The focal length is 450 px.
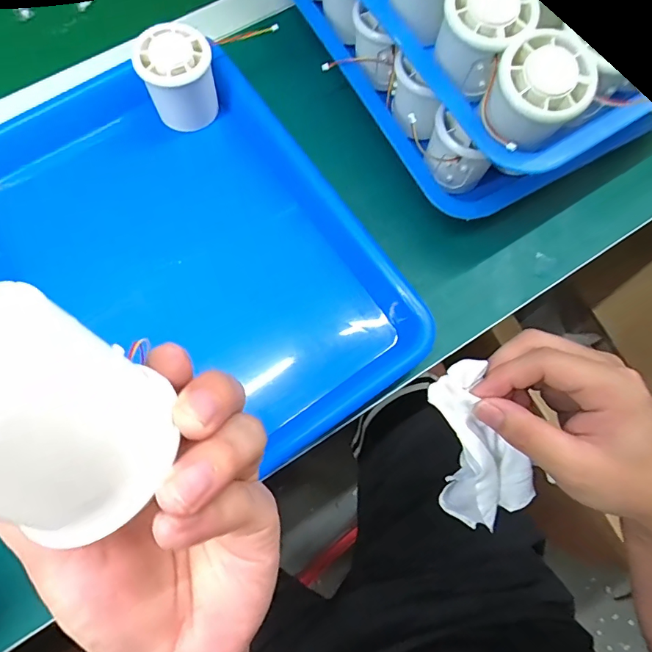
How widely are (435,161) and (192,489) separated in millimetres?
302

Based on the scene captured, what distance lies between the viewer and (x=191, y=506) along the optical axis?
128 mm

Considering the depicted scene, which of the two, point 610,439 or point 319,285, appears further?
point 319,285

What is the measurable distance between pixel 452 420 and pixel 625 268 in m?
0.583

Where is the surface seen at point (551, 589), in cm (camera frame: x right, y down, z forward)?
(23.7, 27.6, 47.0)

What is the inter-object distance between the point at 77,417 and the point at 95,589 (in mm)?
77

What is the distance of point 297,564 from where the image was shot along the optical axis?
0.950m

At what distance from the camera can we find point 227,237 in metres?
0.395

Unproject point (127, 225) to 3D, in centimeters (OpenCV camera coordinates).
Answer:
(-17.3, -8.8, 39.2)

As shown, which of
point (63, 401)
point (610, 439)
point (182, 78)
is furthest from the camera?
point (182, 78)

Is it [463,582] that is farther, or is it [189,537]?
[463,582]

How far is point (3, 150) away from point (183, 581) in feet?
1.158

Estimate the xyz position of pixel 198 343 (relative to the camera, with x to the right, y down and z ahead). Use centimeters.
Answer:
(-12.0, 1.7, 42.3)

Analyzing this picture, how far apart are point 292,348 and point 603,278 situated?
0.611 meters

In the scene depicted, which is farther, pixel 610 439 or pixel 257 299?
pixel 257 299

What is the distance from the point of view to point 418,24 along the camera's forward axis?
309 millimetres

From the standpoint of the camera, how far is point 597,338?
0.905 metres

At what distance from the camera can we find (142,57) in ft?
1.098

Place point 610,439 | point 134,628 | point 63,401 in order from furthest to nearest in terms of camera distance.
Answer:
point 610,439 → point 134,628 → point 63,401

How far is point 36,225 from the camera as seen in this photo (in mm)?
364

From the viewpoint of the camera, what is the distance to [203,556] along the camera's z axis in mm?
179

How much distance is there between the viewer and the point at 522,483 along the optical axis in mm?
277

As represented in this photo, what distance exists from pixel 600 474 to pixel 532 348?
0.238 feet
